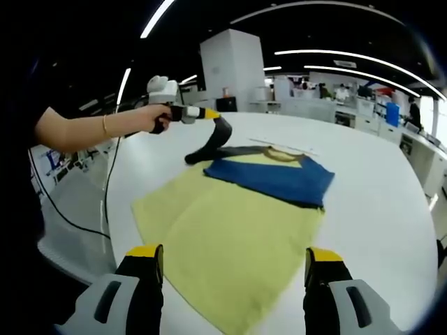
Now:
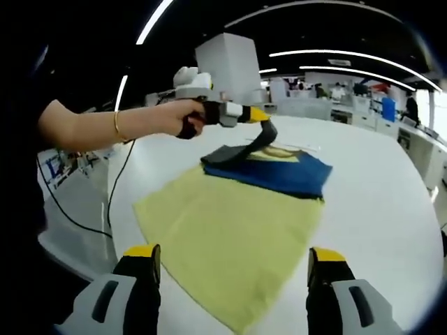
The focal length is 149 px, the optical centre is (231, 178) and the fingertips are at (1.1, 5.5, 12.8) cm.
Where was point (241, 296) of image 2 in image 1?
[237, 304]
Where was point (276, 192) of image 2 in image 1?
[277, 199]
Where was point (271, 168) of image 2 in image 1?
[272, 173]
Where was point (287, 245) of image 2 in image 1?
[284, 255]
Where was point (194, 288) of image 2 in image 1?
[192, 294]
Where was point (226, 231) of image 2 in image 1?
[224, 238]
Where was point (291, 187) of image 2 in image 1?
[292, 194]
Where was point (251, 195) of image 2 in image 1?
[250, 200]
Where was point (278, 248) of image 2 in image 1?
[276, 258]
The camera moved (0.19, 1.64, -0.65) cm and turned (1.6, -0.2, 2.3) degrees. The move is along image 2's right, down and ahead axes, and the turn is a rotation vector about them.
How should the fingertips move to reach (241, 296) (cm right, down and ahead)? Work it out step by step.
In image 1: (237, 304)
Lens distortion: too large to triangulate
Estimated depth ≈ 12.6 cm
Right of the camera ≈ 1.2 cm
Down from the camera ≈ 13.1 cm
Offset = (right, down, depth) - fingertips = (1.2, 13.1, 12.6) - (1.1, 5.5, 12.8) = (0.1, 7.6, -0.2) cm
Between the fingers? no
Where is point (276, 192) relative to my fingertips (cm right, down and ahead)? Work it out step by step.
In image 1: (277, 199)
Lens distortion: small
With the camera's turn undone = (277, 199) rotated by (-1.6, 0.2, -2.3) degrees = (279, 201)
Shift in y = 201 - 192 = 9 px, too small to triangulate
Estimated depth ≈ 27.7 cm
Right of the camera ≈ 8.9 cm
Down from the camera ≈ 2.7 cm
Offset = (right, down, depth) - fingertips = (8.9, 2.7, 27.7) - (1.1, 5.5, 12.8) = (7.8, -2.8, 14.9) cm
Between the fingers? no
